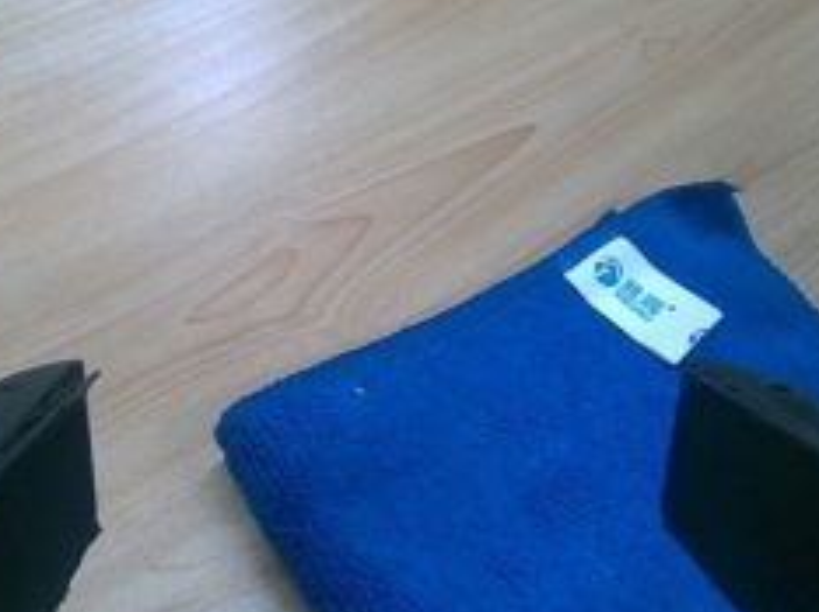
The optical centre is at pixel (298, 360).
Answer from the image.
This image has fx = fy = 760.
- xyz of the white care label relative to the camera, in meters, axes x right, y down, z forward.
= (0.089, -0.014, 0.193)
